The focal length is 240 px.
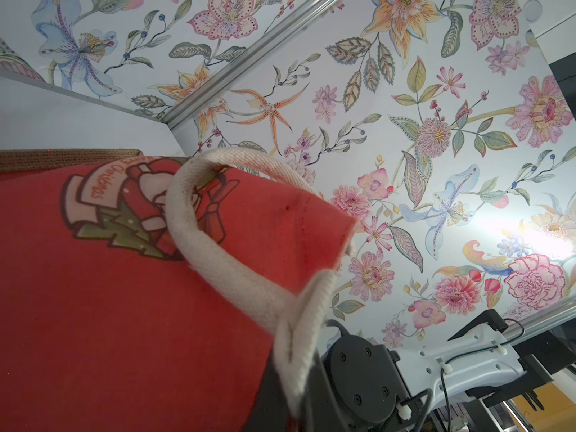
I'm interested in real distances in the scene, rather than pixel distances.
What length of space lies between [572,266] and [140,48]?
47.88 inches

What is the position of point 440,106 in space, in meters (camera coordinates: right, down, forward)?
(0.424, -0.286, 0.652)

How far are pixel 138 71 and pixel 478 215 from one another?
3.088 ft

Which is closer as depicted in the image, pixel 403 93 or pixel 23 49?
pixel 23 49

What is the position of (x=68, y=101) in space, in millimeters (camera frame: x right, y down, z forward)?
(-363, -178, 409)

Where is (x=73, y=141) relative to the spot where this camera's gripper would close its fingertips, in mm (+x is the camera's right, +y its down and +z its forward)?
(-333, -156, 284)

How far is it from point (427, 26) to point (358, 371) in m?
0.797

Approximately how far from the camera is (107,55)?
18.35 inches

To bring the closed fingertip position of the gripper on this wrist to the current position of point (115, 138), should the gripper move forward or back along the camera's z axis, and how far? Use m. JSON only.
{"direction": "forward", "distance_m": 0.369}

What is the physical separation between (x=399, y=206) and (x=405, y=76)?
1.116 ft

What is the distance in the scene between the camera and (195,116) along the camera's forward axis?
739 mm

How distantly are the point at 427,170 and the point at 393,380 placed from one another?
24.65 inches

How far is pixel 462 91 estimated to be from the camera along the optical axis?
0.640m

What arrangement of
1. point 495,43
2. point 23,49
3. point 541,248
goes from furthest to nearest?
point 541,248, point 495,43, point 23,49

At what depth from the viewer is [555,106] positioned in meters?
0.609

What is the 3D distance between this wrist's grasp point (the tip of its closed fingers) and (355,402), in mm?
122

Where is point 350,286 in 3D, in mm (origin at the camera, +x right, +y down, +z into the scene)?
(201, 210, 769)

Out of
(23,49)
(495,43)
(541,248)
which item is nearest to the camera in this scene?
(23,49)

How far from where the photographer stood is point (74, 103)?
41.9cm

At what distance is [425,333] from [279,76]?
2.839ft

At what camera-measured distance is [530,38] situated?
59.6cm

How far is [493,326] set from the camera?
1.127 feet

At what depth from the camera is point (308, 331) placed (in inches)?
3.17

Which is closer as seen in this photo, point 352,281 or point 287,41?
point 287,41

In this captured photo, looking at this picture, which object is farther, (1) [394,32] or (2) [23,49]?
(1) [394,32]

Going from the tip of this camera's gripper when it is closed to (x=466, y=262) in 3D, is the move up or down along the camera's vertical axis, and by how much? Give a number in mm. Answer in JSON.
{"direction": "down", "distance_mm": 81}

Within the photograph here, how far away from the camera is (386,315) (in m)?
0.770
